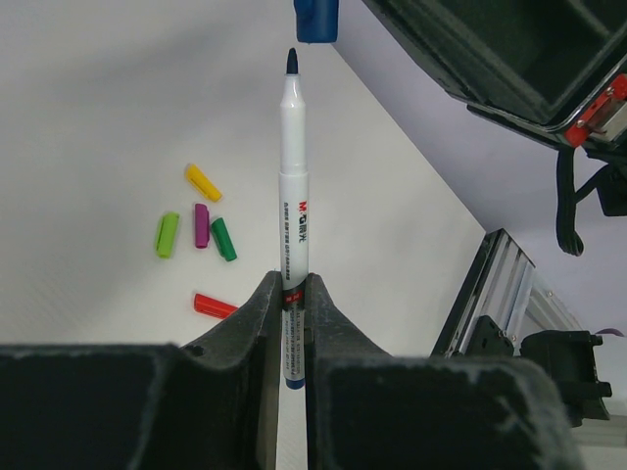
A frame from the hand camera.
(1) Is point (x=251, y=135) out past 100 centimetres from the camera? (yes/no)
Solution: No.
(2) Is point (x=291, y=234) out past 20 centimetres from the camera? (yes/no)
Solution: No.
(3) Is point (x=425, y=137) out past 100 centimetres from the camera? (yes/no)
Solution: No.
(4) Is point (x=265, y=167) out past 100 centimetres from the camera? (yes/no)
Solution: No.
(5) Is point (x=408, y=79) out past 100 centimetres from the camera? (yes/no)
Solution: No.
